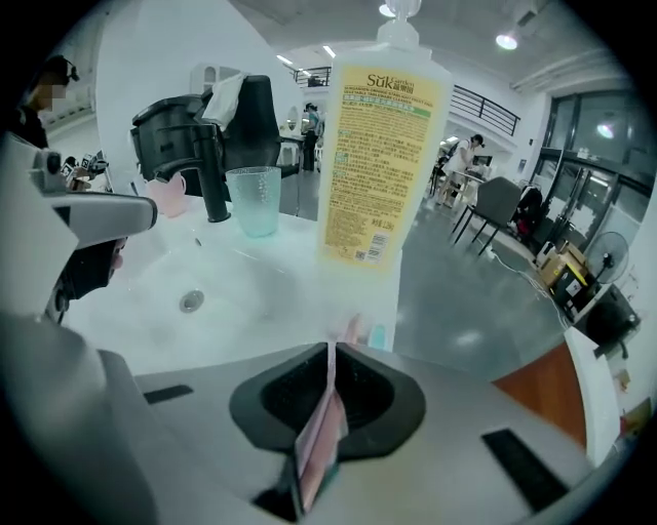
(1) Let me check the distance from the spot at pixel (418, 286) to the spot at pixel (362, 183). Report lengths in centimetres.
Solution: 102.6
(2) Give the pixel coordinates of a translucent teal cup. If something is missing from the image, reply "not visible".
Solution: (255, 200)
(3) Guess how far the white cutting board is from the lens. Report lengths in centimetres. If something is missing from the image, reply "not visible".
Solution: not visible
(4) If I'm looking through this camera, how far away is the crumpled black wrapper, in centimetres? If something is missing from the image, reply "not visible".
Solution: not visible
